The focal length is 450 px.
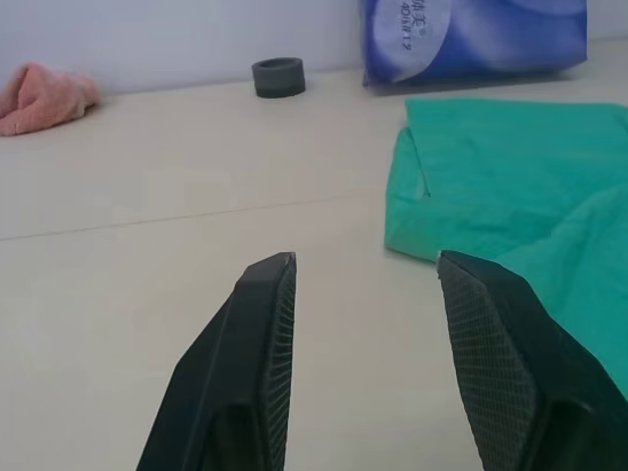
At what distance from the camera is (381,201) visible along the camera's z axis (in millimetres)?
298

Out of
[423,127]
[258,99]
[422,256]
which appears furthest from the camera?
[258,99]

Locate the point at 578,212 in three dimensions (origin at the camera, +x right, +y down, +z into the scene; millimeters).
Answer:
(141, -12, 234)

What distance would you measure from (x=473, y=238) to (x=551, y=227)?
1.64 inches

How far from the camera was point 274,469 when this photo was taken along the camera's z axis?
67 millimetres

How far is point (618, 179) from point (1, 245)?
1.330 ft

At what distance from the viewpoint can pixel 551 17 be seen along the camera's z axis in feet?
1.50

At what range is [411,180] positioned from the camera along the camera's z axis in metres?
0.30

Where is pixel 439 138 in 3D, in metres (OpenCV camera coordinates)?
(0.099, -0.077, 0.351)

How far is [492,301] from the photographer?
7.2 centimetres

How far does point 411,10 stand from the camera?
463 mm

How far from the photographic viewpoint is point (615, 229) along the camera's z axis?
225 millimetres

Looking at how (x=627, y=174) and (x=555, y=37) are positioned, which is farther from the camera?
(x=555, y=37)

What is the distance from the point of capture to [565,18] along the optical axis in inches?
18.03

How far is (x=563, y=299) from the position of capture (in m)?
0.19

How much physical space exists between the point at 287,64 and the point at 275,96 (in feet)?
0.14

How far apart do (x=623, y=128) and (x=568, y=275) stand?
19.6 centimetres

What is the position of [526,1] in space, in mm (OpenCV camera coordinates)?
(223, -246, 455)

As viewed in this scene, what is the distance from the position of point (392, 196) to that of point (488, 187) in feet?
0.20

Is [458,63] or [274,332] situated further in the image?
[458,63]

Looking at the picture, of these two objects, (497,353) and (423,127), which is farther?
(423,127)

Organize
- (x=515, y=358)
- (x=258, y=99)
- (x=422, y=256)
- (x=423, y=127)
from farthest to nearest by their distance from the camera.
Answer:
(x=258, y=99)
(x=423, y=127)
(x=422, y=256)
(x=515, y=358)

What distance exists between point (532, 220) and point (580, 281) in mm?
46
